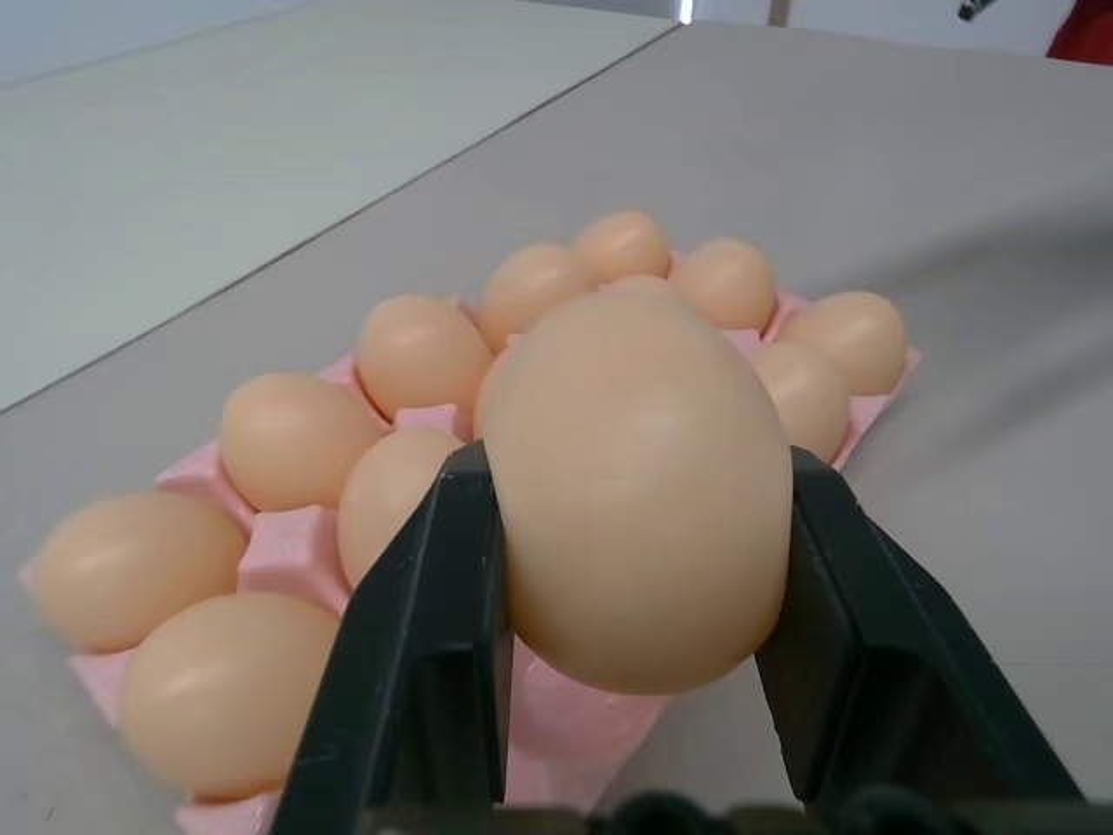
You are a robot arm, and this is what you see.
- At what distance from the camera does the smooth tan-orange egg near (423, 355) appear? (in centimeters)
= 19.8
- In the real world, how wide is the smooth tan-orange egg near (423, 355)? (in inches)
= 1.5
